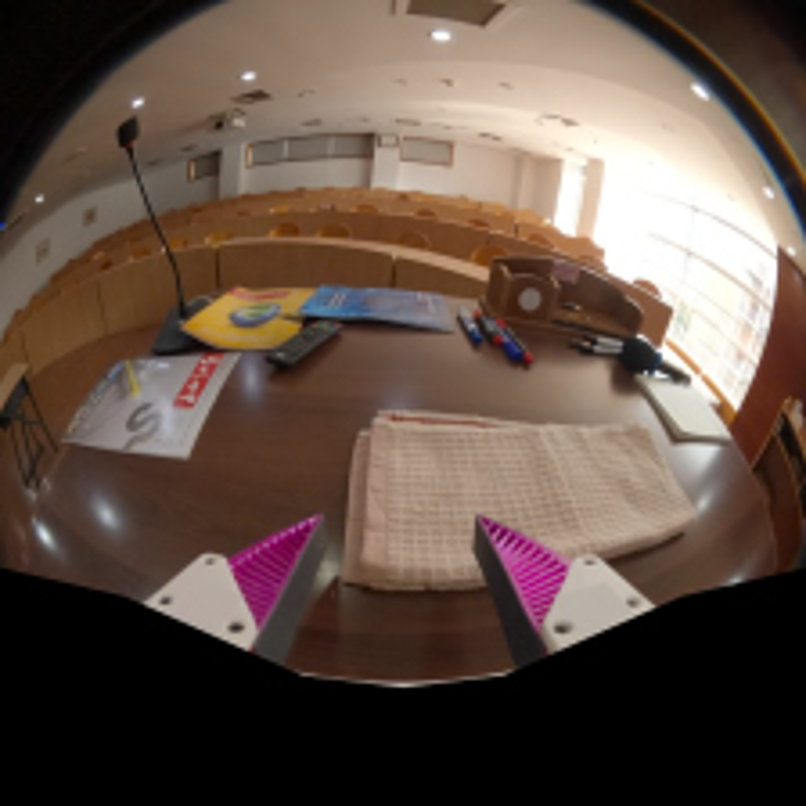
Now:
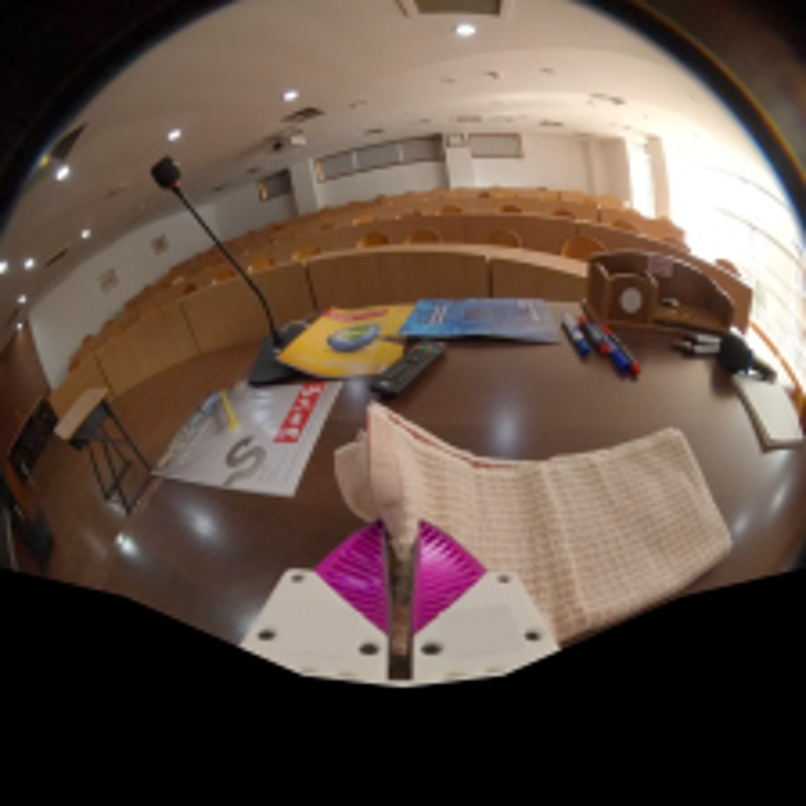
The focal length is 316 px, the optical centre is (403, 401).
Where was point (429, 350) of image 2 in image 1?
[325, 329]
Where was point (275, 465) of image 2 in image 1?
[172, 429]
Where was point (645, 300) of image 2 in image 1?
[545, 300]
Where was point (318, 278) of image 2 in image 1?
[226, 262]
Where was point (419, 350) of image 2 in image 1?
[315, 328]
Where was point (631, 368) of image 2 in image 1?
[523, 358]
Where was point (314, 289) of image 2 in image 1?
[220, 273]
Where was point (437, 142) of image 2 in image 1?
[369, 140]
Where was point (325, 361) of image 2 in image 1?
[226, 334]
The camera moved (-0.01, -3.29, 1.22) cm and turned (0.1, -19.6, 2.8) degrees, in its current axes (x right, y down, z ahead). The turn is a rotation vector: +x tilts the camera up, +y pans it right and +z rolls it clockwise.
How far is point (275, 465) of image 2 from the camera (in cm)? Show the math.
Same point in image 1: (172, 429)
Lens distortion: too large to triangulate
Depth: about 34.8 cm
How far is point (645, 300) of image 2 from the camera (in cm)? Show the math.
Same point in image 1: (545, 300)
Lens distortion: too large to triangulate
Depth: about 44.2 cm
